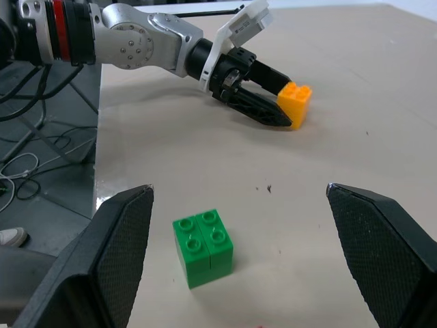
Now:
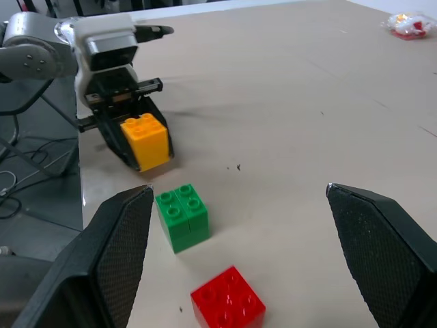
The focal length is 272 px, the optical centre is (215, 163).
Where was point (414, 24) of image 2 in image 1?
out of view
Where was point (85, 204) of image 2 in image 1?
hidden
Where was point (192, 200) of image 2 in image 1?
[216, 232]
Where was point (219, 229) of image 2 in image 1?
[242, 264]
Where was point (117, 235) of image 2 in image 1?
on the gripper
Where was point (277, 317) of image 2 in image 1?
out of view
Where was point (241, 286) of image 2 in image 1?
out of view
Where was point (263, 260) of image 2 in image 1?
[292, 311]
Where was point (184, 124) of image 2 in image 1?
[211, 132]
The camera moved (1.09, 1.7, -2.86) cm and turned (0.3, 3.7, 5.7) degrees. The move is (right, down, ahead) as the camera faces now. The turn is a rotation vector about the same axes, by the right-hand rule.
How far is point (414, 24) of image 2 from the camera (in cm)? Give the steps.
Match in image 1: out of view, so can't triangulate
Depth ~ 55.7 cm
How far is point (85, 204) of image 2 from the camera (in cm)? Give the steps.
Match in image 1: hidden, so can't triangulate
Depth ~ 24.0 cm
